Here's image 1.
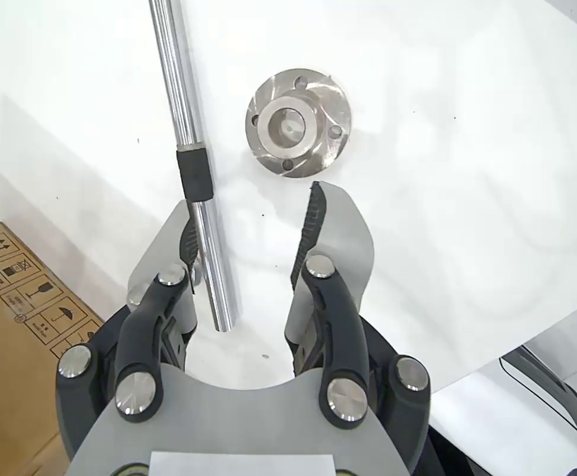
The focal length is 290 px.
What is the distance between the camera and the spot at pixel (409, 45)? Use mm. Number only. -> 122
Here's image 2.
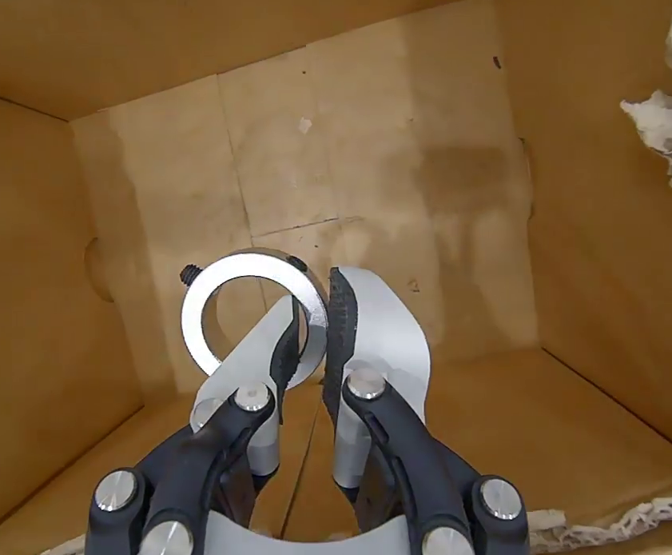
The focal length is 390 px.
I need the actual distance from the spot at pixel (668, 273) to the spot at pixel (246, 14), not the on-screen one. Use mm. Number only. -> 225
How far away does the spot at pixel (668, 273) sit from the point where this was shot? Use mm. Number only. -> 132
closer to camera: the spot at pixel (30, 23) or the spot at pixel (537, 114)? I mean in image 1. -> spot at pixel (537, 114)
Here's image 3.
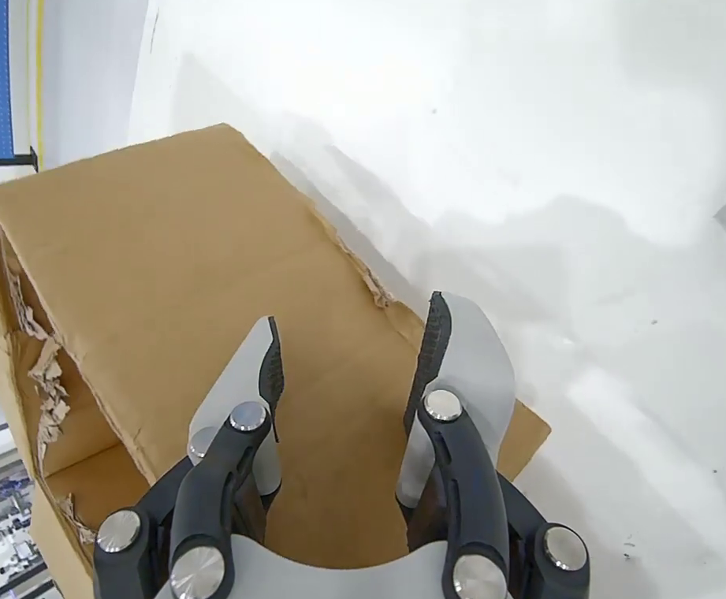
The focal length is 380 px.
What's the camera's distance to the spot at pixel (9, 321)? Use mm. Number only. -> 205
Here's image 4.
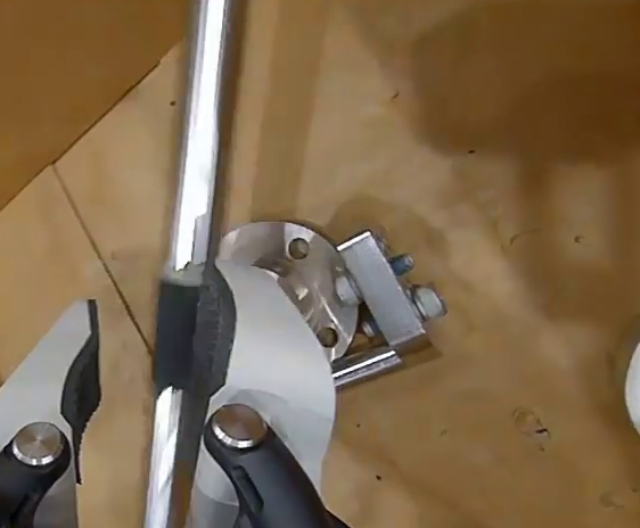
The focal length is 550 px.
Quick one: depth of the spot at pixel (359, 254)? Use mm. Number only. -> 168
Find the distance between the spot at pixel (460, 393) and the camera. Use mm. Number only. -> 184
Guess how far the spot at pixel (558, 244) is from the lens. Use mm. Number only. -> 177
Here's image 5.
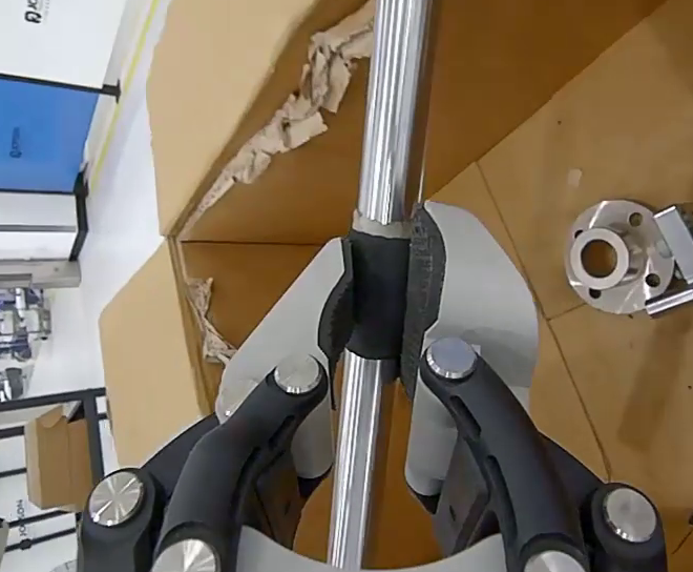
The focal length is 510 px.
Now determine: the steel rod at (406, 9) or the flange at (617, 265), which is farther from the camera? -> flange
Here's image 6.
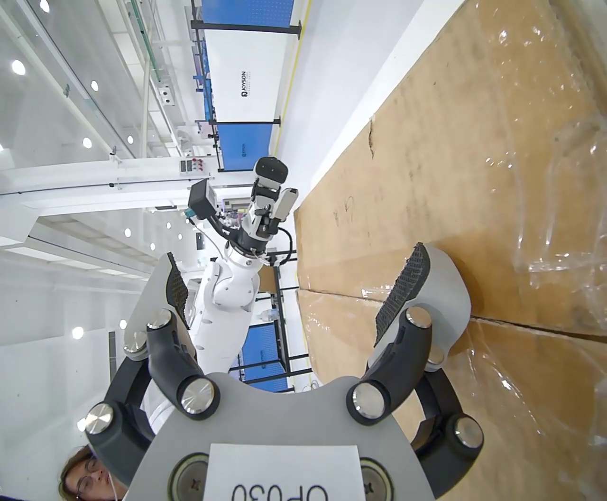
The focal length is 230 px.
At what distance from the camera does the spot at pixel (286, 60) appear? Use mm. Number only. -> 2698
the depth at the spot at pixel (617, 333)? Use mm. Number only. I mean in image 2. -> 167
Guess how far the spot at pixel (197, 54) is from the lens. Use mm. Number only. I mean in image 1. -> 148
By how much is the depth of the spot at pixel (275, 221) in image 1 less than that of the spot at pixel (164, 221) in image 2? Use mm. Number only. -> 89
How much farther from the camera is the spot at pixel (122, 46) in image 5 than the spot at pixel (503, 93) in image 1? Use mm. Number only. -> 3011
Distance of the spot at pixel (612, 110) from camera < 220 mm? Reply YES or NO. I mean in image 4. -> YES
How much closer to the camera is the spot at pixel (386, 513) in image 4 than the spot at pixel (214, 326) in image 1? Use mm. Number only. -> 42
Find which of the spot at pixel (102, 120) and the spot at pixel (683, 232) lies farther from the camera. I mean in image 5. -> spot at pixel (102, 120)
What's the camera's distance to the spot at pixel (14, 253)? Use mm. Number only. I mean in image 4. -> 214
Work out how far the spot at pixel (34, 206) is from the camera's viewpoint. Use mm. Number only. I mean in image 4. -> 211
